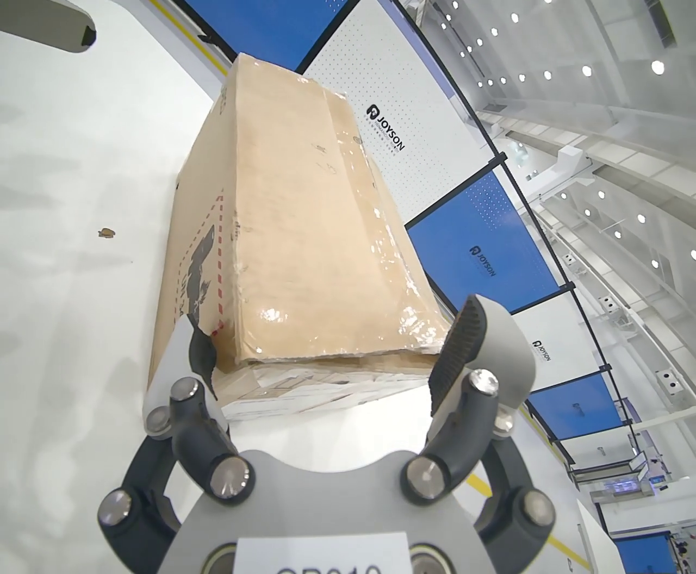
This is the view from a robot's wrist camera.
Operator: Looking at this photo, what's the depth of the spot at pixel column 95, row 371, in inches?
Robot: 7.5
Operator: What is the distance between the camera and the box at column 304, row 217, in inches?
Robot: 6.9
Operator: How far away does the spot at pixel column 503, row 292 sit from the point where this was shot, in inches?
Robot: 110.4
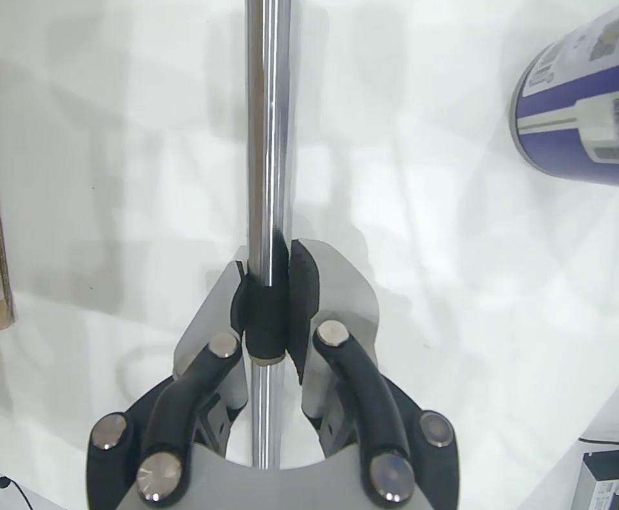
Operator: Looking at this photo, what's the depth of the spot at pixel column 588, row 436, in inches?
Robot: 29.2
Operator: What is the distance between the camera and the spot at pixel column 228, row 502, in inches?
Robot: 2.4
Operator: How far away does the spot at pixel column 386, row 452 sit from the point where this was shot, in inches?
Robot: 2.6
